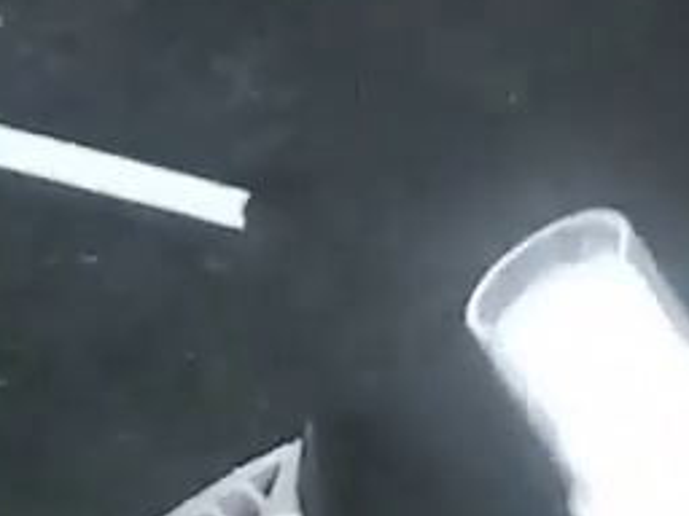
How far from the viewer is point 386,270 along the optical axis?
130 millimetres

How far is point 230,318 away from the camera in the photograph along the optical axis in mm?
131

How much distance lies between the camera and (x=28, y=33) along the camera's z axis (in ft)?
0.390

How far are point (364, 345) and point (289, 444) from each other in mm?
14

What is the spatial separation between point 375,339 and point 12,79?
0.045 meters

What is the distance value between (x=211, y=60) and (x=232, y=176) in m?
0.012

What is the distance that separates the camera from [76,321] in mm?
129

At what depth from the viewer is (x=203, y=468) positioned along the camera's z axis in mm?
137

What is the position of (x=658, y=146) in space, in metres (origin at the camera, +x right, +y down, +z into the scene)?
(0.033, -0.012, 0.128)

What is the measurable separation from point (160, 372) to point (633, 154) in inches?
2.18

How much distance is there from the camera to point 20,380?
131 mm

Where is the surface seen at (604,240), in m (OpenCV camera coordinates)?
(0.028, -0.002, 0.129)

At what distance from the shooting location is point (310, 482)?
0.138 m

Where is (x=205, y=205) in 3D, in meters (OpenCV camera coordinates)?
(-0.014, -0.005, 0.126)

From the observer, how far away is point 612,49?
0.124 metres

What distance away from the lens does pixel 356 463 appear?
0.454ft

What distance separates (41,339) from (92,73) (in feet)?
0.094

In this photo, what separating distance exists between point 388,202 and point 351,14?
20 millimetres
